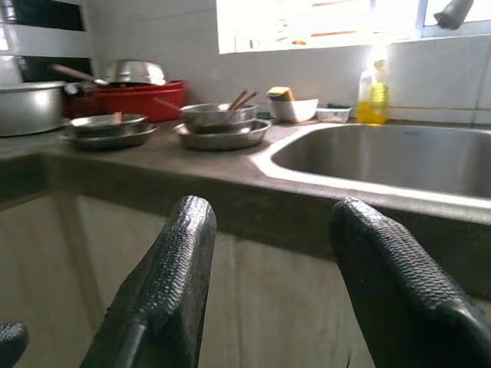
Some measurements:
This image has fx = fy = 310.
How long do you think the bowl seen at <301, 110> is? Give it in m. Round it.
0.11
Width across the bowl seen at <301, 110>, please. Give it in m. Round it.
0.05
Checking: how far is the bowl seen at <301, 110> from my camera right now? Give it in m. Round it.
0.79
